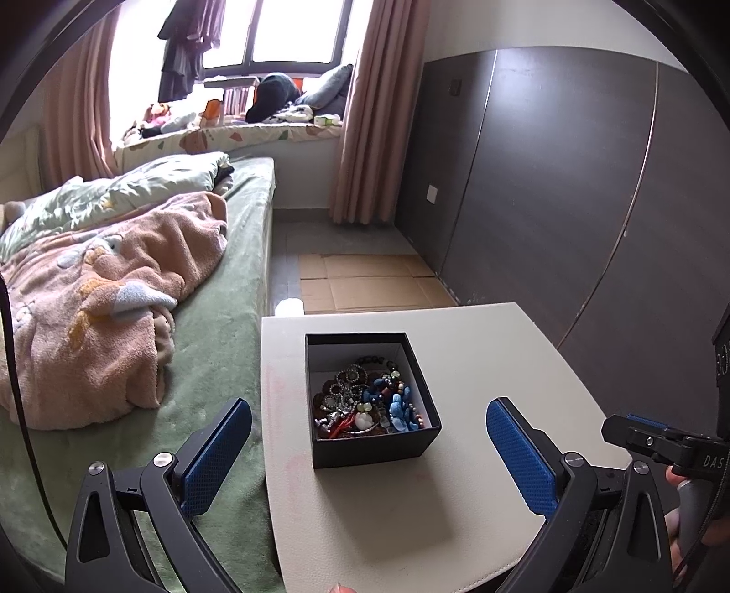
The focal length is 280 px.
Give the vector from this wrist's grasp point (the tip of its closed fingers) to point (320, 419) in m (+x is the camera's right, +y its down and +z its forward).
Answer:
(-0.041, 0.056, 0.105)

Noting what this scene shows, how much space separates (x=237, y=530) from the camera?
15.8cm

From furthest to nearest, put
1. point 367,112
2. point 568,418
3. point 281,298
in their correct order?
point 367,112
point 281,298
point 568,418

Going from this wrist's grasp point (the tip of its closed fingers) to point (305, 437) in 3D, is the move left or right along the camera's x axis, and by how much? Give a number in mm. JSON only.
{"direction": "left", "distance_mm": 58}

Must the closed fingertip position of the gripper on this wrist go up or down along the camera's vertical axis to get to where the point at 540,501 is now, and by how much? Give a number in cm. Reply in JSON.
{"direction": "down", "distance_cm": 1.9}

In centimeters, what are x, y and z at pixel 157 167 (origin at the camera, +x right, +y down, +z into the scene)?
(-69.0, -49.4, 62.9)

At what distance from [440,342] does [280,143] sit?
5.052 feet

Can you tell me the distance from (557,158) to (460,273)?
0.675 metres

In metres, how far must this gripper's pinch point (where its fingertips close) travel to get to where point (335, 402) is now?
0.134

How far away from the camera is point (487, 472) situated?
23.0cm

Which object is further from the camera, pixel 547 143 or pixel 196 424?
pixel 547 143

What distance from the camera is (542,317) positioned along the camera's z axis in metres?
0.765

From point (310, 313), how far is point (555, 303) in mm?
856

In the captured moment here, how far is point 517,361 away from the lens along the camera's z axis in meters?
0.360

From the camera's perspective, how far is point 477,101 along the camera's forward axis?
0.869m

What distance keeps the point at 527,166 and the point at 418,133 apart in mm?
909

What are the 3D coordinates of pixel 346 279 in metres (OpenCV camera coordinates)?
(-0.096, -0.170, 1.264)

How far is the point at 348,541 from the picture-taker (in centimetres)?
17.0

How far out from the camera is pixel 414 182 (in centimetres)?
151.8

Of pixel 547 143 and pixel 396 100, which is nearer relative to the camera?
pixel 547 143

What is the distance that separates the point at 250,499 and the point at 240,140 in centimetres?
169.6

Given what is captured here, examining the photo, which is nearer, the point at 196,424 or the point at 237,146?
the point at 196,424

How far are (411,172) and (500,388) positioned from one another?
5.120ft

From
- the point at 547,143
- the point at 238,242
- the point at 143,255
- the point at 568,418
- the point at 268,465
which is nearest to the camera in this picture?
the point at 268,465

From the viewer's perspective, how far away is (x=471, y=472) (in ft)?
0.754

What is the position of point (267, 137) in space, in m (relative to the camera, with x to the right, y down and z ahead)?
(-0.570, -1.028, 1.294)

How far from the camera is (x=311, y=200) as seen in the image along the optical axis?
1641mm
